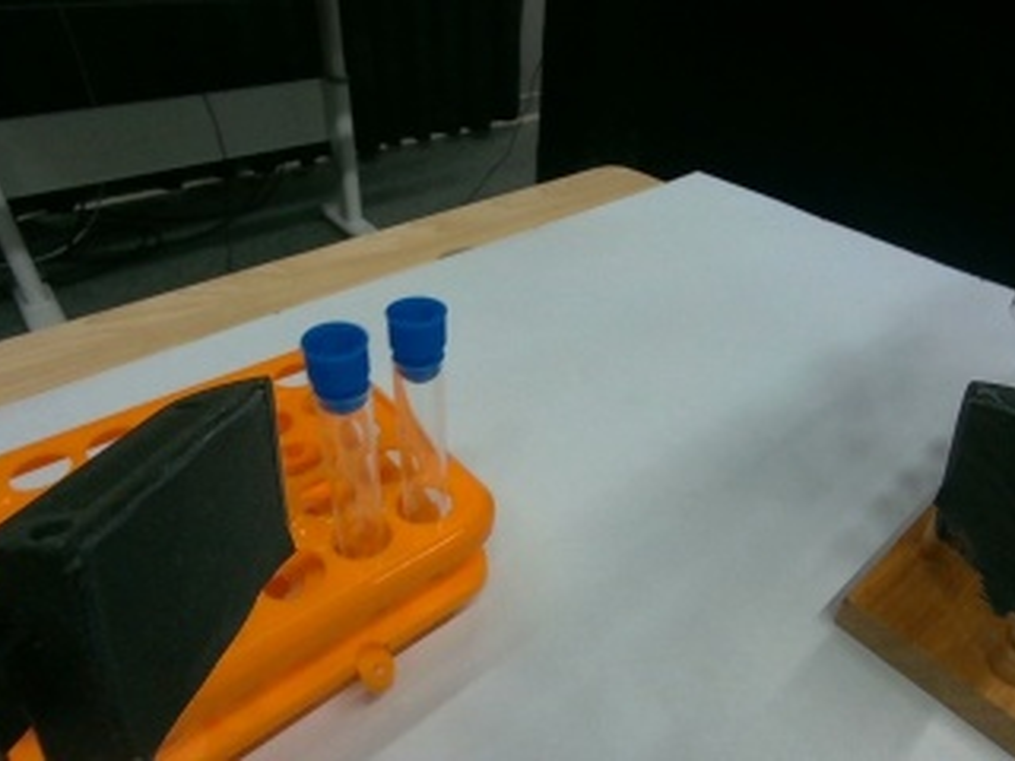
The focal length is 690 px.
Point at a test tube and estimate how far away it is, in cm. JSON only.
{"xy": [337, 340], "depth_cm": 16.8}
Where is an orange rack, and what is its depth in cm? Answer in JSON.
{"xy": [340, 610], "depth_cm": 19.5}
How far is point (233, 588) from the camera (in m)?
0.07
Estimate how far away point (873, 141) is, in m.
0.92
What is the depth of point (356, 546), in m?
0.20
